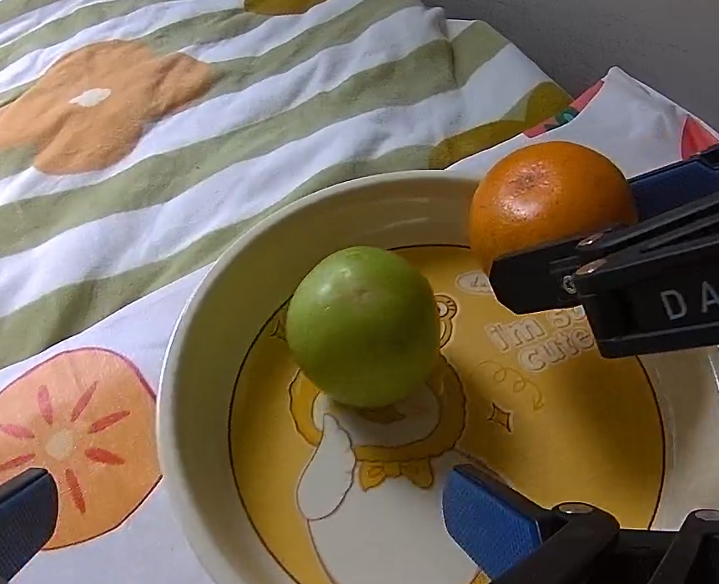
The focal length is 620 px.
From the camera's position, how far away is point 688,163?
197mm

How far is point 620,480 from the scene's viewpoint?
20.3 centimetres

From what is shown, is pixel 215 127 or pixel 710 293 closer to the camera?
pixel 710 293

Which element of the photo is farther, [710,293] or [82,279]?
[82,279]

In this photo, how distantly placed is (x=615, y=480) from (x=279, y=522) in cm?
12.0

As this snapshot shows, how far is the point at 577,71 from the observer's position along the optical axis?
873 millimetres

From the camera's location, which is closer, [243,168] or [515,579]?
[515,579]

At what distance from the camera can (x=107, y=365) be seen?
0.235 meters

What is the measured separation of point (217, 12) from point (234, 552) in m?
0.820

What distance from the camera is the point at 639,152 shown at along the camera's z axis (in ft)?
1.065

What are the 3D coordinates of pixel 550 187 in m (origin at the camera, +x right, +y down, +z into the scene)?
(0.060, -0.033, 0.186)

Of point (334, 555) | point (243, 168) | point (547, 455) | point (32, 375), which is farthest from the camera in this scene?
point (243, 168)

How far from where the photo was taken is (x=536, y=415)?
0.723ft

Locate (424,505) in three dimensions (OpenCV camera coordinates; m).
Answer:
(0.023, 0.070, 0.198)

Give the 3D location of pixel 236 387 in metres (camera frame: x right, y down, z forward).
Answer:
(-0.044, 0.034, 0.219)

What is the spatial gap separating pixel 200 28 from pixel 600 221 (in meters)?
0.745

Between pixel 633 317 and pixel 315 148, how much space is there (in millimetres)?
511

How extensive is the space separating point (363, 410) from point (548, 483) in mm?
72

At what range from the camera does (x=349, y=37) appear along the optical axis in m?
0.731

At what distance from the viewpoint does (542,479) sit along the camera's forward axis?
205 mm

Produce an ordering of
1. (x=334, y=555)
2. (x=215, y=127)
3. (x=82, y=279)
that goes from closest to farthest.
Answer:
(x=334, y=555)
(x=82, y=279)
(x=215, y=127)

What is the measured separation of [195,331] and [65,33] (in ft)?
2.574

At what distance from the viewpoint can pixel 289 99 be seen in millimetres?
669
